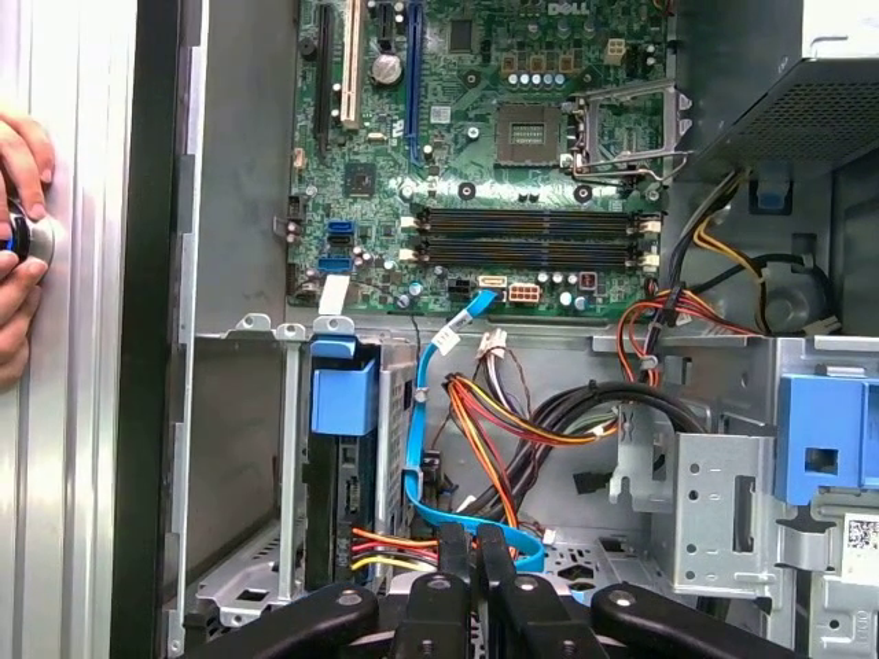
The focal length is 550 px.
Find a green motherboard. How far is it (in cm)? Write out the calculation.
Pixel: (449, 137)
Opposite edges: (293, 151), (663, 161)
Apparent span = √((663 - 293)² + (161 - 151)²) = 370 px
True span ≈ 23.8 cm
Distance = focal length × true span / apparent span = 550 × 23.8 / 370 = 35.4 cm
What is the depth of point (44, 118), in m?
0.404
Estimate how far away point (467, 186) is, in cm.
35.5
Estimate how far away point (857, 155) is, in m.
0.299
